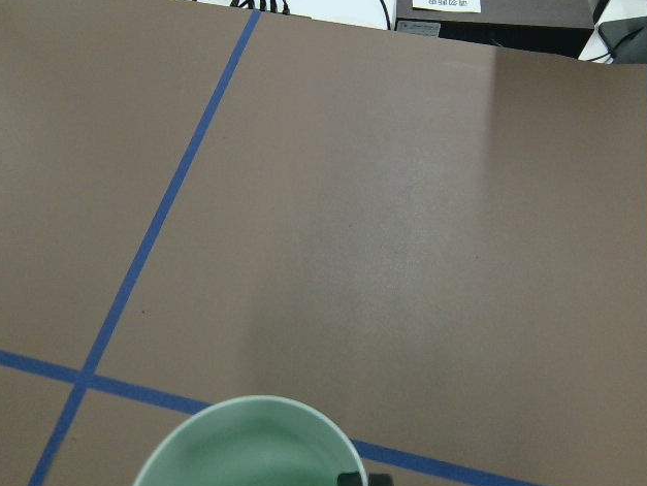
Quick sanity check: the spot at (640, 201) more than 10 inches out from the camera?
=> yes
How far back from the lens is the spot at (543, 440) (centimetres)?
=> Around 32 centimetres.
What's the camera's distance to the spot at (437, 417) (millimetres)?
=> The depth is 323 millimetres.
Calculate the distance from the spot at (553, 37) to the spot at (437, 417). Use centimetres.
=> It comes to 47 centimetres.
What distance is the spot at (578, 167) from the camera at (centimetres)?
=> Depth: 41 centimetres.
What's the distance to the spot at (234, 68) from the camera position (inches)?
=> That's 19 inches.
